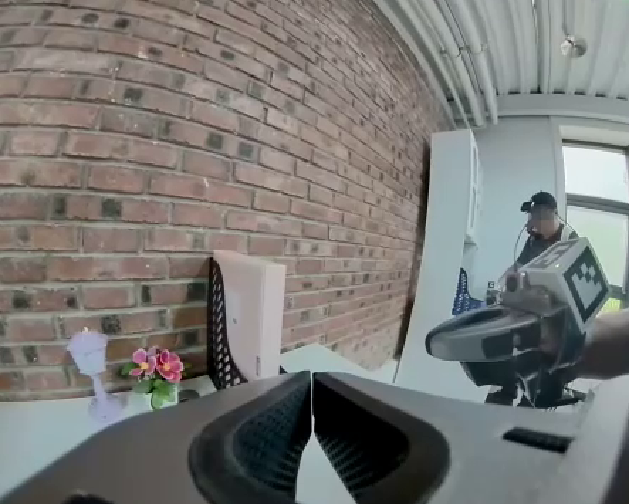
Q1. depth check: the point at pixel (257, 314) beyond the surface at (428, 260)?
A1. no

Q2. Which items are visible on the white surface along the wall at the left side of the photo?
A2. A lavender lamp-shaped object, pink flowers, and a pale upright box-like object.

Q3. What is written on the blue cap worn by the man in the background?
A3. The cap worn by the man in the background is black rather than blue, and no writing can be made out on it.

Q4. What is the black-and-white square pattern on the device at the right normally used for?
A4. Such a pattern normally serves as a visual marker that allows a camera to track the position and orientation of the device.

